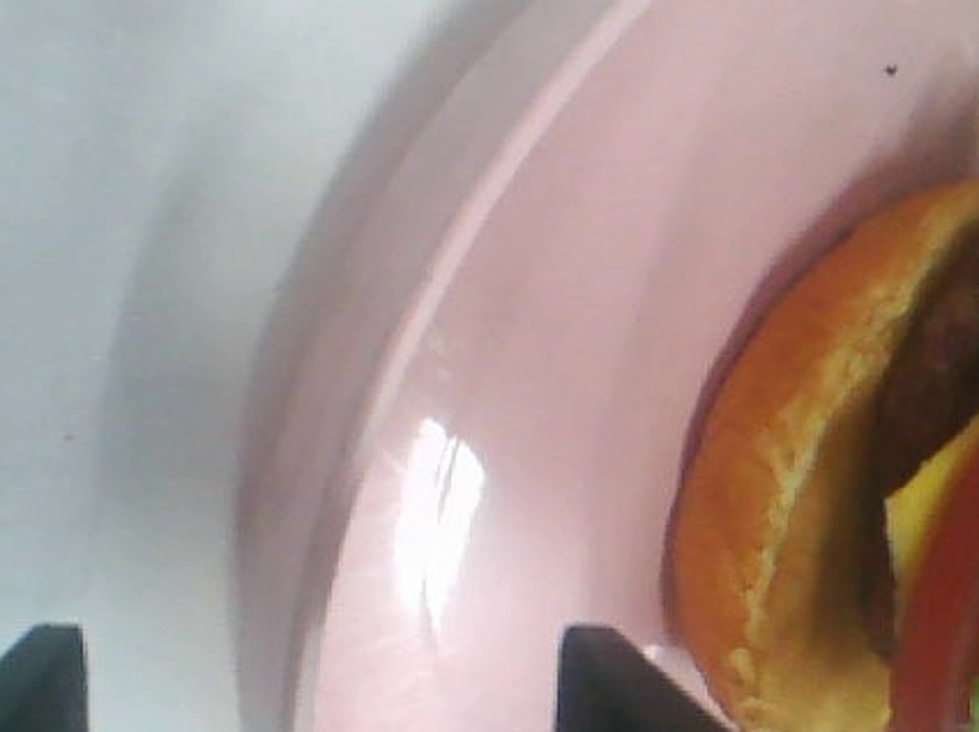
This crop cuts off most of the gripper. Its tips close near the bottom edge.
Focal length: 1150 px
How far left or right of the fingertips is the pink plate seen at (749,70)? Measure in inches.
Right by 2.7 inches.
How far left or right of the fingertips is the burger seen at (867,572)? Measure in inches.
Right by 3.5 inches.
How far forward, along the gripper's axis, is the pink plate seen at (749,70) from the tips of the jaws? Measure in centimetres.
8.5 centimetres.
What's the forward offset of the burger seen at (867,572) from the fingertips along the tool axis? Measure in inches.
2.5 inches.
